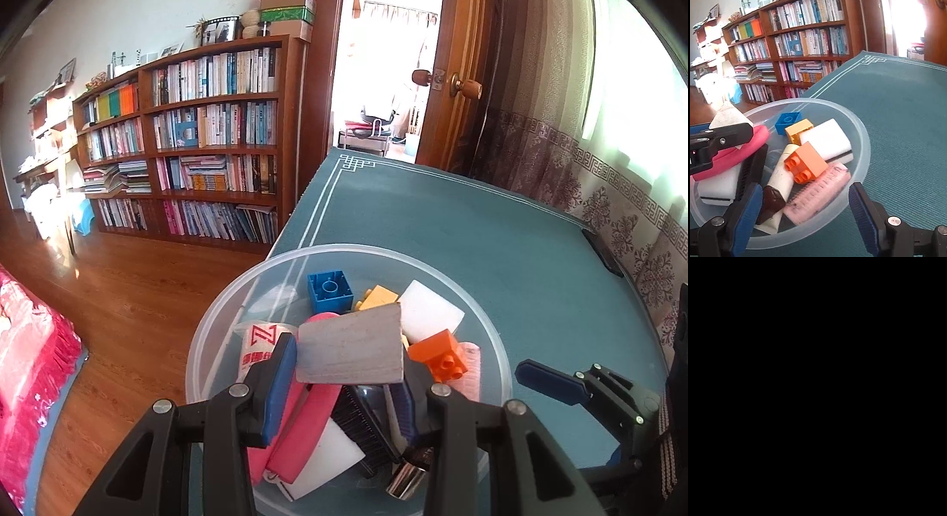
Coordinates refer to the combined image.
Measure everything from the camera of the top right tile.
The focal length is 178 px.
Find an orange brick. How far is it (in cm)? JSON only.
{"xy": [807, 162], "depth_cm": 15.2}
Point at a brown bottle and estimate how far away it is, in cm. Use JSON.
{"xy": [772, 202], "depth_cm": 13.7}
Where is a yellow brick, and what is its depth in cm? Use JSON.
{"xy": [798, 129], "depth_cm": 19.6}
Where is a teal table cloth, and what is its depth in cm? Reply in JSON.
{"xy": [938, 134], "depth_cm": 17.6}
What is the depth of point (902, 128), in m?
0.199
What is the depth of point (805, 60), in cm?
124.8
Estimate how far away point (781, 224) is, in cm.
13.4
